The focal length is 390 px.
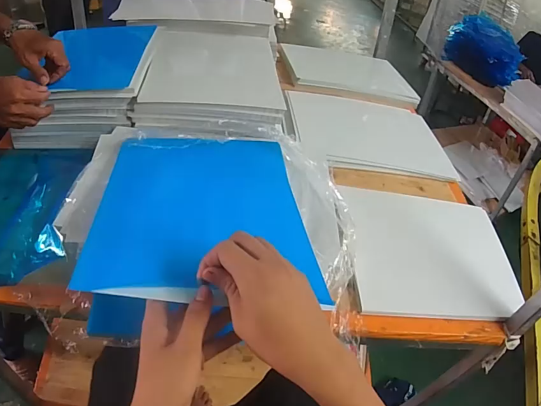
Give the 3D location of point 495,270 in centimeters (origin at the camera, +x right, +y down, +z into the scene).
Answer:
(42.0, 9.3, 62.4)

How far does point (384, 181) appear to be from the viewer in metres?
0.75

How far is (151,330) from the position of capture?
31.5 cm

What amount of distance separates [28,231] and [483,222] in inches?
32.66

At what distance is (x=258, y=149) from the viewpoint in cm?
62.9

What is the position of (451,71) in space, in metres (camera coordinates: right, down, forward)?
(0.944, -0.695, 1.762)

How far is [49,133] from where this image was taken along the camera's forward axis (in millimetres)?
644

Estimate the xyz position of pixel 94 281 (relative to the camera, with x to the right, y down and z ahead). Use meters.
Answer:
(-0.155, 0.067, 0.315)

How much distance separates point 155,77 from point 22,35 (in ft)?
2.61

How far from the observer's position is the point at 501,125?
275.6 cm

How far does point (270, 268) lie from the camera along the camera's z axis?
306 millimetres

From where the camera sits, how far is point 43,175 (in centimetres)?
60.6

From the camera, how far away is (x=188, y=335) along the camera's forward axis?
30.0 cm

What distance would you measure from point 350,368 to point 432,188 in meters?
0.57

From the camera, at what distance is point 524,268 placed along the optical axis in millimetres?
778

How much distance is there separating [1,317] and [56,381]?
0.804ft
